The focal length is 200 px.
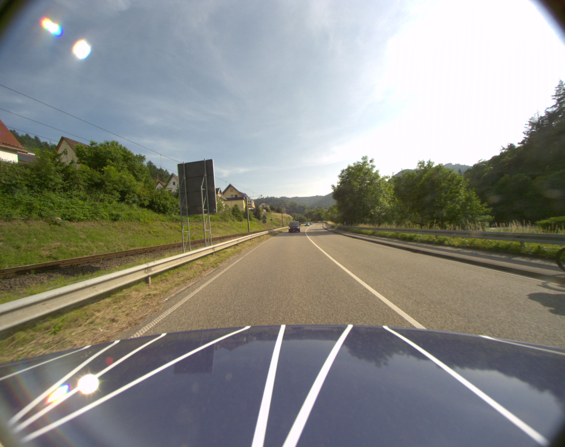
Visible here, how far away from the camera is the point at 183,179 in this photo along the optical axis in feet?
32.9

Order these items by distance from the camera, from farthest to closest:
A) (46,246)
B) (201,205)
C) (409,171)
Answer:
(409,171), (46,246), (201,205)

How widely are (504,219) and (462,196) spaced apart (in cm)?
5749

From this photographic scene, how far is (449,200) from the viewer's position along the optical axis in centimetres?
3195

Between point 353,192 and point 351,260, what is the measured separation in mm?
23613

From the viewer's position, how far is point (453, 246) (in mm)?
9733

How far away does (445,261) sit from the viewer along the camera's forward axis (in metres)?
8.08

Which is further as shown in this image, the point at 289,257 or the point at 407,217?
the point at 407,217

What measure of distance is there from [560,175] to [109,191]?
97.5 m

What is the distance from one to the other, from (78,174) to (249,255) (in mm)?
19949

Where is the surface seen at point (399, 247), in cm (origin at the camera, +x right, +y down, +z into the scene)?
(682, 127, 1173)

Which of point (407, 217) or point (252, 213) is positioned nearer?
point (407, 217)

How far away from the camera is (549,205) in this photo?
54.2 metres

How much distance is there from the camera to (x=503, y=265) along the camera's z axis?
649cm

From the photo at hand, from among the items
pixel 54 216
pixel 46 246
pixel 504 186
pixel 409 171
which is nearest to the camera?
pixel 46 246

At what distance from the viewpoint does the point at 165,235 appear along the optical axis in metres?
23.2

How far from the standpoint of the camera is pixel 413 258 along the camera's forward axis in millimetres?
8898

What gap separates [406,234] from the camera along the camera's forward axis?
1365cm

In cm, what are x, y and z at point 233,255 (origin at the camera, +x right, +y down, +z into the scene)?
(-255, 151, 1012)

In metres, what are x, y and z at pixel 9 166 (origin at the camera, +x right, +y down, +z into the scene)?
(-20.40, -4.40, 14.78)

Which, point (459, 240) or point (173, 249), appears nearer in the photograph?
point (459, 240)

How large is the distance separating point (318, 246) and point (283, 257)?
4.86 metres

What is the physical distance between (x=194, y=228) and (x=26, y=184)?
1636 centimetres
